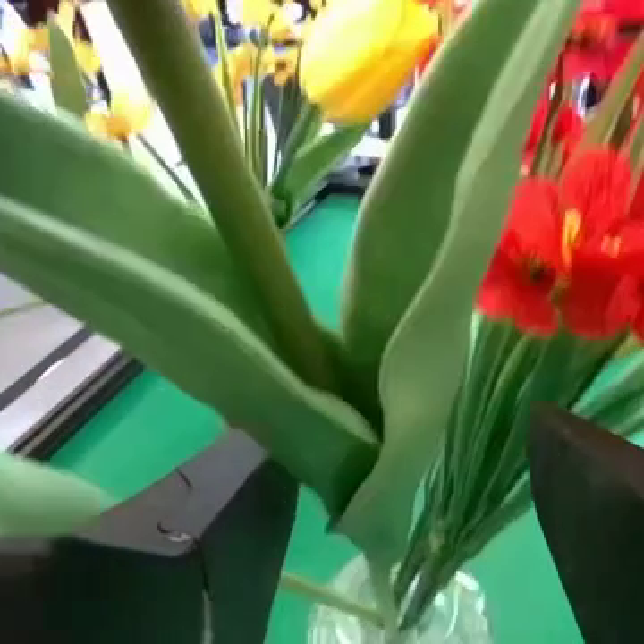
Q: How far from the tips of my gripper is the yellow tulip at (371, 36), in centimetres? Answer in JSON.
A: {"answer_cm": 11.2}
